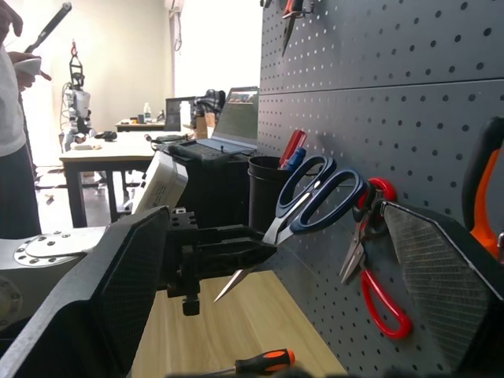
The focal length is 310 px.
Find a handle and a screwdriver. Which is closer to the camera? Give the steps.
Handle: pixel (368, 279), depth ≈ 35.2 cm
Screwdriver: pixel (268, 362), depth ≈ 42.1 cm
Compare the depths: 35.2 < 42.1
Closer to the camera: handle
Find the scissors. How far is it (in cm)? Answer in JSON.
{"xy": [372, 226], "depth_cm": 33.0}
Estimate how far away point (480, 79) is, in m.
0.231
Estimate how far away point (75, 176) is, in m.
1.269
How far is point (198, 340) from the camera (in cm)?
47.8
